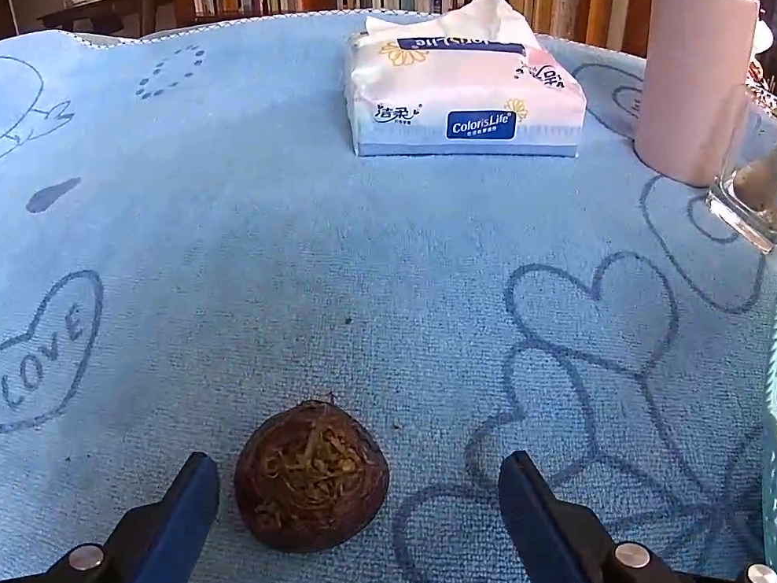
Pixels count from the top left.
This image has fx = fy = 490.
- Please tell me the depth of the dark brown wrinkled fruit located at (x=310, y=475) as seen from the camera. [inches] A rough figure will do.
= 4
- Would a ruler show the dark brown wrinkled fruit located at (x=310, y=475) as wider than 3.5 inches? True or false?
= false
